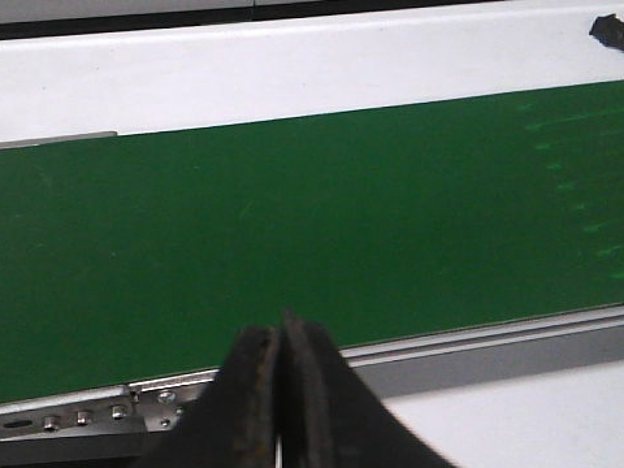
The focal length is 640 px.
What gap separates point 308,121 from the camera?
1.232 feet

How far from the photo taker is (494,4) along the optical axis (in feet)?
1.863

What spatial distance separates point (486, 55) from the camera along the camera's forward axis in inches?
20.84

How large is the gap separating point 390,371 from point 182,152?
0.536 ft

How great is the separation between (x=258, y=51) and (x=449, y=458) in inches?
13.33

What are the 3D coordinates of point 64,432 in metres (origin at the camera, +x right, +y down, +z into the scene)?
(-0.110, 0.088, 0.280)

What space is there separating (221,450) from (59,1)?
0.508m

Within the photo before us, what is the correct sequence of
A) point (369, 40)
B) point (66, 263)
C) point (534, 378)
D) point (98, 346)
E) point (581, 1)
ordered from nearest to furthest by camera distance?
point (98, 346) < point (66, 263) < point (534, 378) < point (369, 40) < point (581, 1)

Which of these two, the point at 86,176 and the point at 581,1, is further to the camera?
the point at 581,1

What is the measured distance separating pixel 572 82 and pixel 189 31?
0.311m

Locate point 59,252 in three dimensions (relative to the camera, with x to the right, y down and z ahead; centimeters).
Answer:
(-12.6, 0.9, 31.3)

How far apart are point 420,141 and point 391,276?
95 millimetres

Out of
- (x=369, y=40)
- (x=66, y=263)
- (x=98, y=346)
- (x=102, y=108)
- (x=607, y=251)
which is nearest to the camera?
(x=98, y=346)

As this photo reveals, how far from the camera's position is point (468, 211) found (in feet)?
1.133

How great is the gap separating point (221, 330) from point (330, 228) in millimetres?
80

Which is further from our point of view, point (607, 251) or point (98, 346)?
point (607, 251)

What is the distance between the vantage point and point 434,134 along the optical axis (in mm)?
376

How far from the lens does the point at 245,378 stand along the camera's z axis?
0.094m

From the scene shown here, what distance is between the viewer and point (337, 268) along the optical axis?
0.319 metres

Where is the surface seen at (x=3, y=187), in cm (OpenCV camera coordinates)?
(-16.5, -2.5, 33.4)

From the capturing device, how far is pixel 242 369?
0.320 ft

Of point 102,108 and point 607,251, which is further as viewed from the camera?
point 102,108

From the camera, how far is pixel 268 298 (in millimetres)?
307
